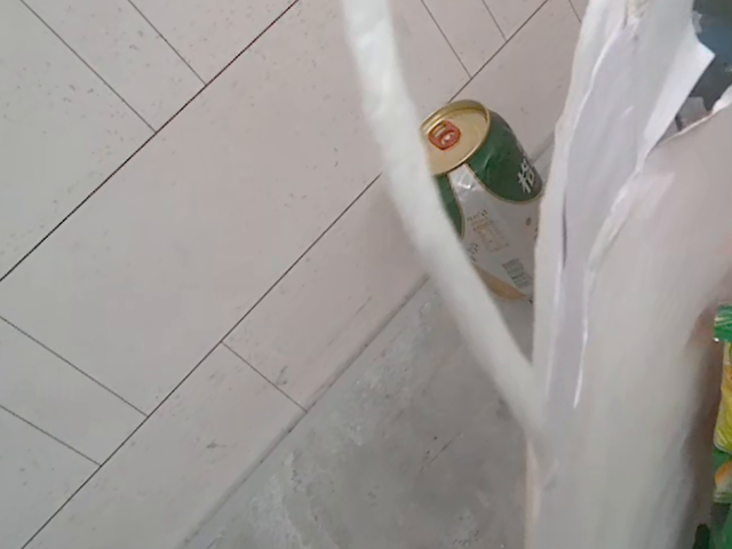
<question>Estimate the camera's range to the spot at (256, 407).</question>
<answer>56.7 cm</answer>
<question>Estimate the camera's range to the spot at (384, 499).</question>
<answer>47.2 cm</answer>
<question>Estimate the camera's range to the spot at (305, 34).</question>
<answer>47.9 cm</answer>
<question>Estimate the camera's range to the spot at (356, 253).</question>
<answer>55.3 cm</answer>
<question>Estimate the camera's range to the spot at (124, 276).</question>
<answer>49.3 cm</answer>
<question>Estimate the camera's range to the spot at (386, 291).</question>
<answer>57.4 cm</answer>
